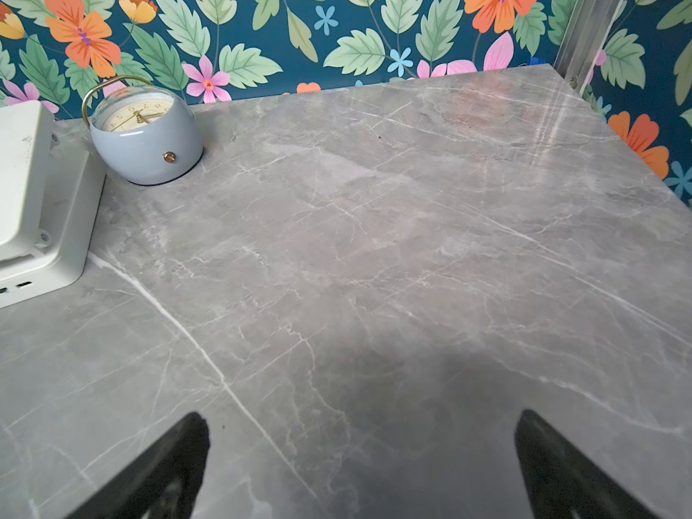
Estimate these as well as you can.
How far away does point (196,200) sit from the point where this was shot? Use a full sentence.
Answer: The distance from the camera to point (196,200) is 0.284 metres.
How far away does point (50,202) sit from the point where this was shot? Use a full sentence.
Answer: The distance from the camera to point (50,202) is 0.257 metres.
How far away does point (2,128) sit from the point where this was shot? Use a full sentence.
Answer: The distance from the camera to point (2,128) is 0.245 metres.
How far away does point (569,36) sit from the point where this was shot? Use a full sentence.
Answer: The distance from the camera to point (569,36) is 0.359 metres.
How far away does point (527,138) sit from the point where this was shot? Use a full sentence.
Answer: The distance from the camera to point (527,138) is 0.282 metres.
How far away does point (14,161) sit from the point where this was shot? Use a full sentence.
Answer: The distance from the camera to point (14,161) is 0.228 metres.
